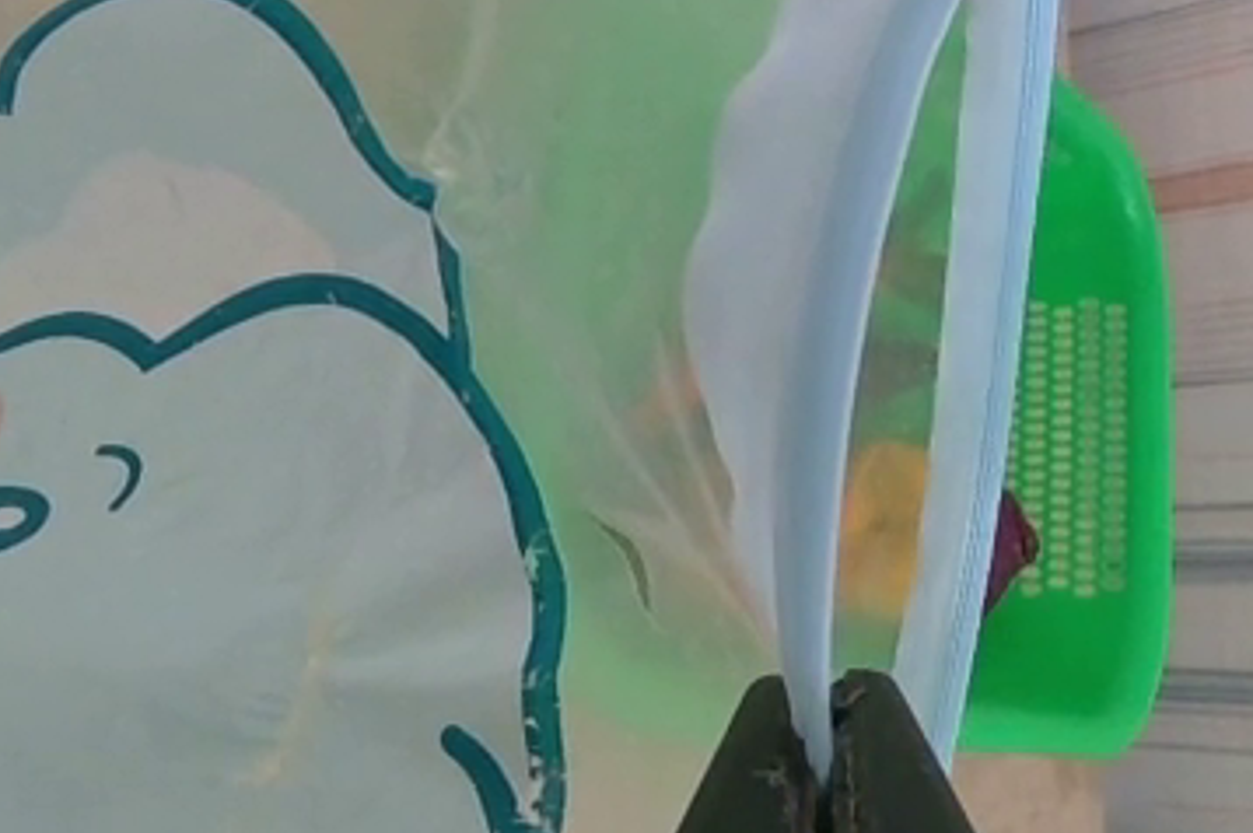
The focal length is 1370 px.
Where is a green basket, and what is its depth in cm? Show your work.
Pixel: (1072, 645)
Edges: (1056, 749), (1137, 170)
Size in the image = √((1137 - 1056)² + (749 - 170)²) = 585 px
Real size ≈ 25.4 cm
Distance = focal length × real size / size in the image = 1370 × 25.4 / 585 = 59.5 cm
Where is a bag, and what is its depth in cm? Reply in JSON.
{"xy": [341, 225], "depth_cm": 35.1}
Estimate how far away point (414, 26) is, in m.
0.369
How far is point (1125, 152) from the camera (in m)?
0.611
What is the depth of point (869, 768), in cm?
8.0
